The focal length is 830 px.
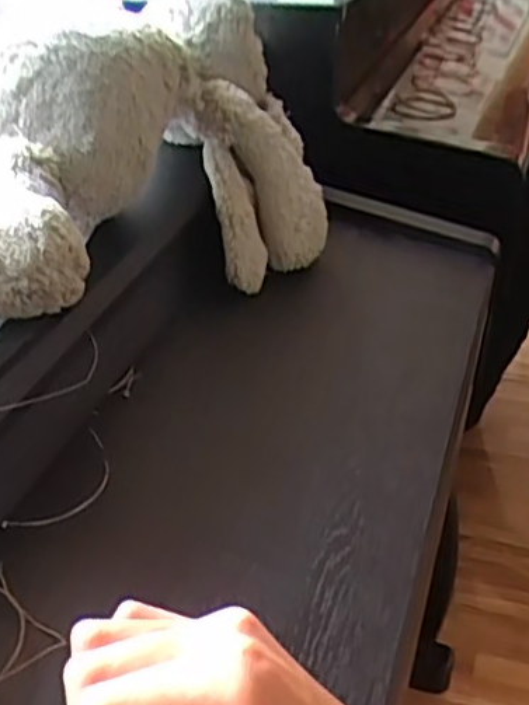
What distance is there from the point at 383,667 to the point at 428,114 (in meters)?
0.695

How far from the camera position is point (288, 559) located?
0.399 m

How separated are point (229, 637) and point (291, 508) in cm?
17.3

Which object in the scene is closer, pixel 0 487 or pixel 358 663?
pixel 358 663

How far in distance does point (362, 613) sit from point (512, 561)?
109.0 centimetres

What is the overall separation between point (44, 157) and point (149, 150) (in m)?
0.083

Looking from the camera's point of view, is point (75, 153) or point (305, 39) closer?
point (75, 153)

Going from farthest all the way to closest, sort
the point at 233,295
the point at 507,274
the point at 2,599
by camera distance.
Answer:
1. the point at 507,274
2. the point at 233,295
3. the point at 2,599

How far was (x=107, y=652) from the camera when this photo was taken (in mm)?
260

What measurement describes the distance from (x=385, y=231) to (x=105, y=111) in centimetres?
28.3

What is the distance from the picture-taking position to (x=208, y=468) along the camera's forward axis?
0.449 meters

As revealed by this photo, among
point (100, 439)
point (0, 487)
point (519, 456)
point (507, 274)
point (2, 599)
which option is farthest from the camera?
point (519, 456)

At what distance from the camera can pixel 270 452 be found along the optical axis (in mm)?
464

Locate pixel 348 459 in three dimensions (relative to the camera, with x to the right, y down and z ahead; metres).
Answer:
(0.048, 0.061, 0.470)

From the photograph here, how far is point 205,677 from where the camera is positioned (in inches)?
9.43

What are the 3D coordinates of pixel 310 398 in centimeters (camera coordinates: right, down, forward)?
(2.9, 2.9, 51.9)

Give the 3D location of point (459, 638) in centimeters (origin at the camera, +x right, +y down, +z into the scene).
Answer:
(29.7, 43.5, 123.6)

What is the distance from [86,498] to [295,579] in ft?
0.372

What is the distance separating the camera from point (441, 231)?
713 millimetres

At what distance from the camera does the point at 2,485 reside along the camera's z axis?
39.5cm

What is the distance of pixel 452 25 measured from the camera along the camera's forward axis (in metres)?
1.214

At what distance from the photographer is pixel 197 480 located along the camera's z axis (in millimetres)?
439

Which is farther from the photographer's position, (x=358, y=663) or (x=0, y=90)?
(x=0, y=90)
